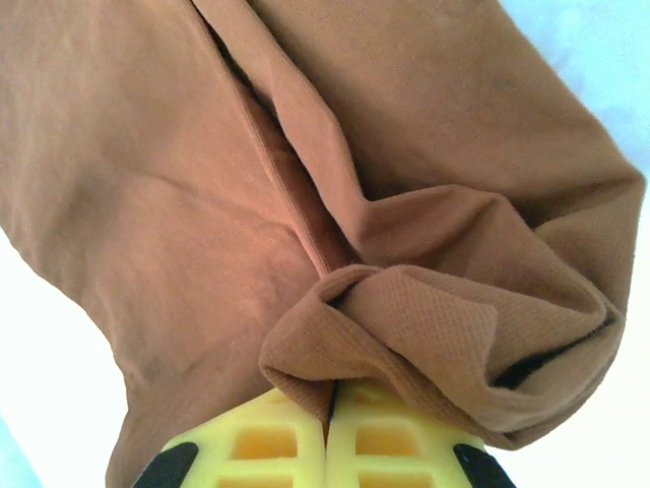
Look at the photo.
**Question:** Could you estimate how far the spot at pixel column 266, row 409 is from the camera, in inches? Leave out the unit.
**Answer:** 3.0

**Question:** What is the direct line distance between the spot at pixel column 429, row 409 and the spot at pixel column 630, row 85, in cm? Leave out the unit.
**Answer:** 9.9

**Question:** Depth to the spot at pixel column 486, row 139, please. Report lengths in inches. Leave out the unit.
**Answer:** 4.1

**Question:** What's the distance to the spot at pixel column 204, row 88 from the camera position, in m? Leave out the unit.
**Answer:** 0.158

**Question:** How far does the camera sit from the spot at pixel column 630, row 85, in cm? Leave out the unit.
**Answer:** 10.2

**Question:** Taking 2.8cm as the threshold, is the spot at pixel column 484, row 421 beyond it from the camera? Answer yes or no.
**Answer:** yes

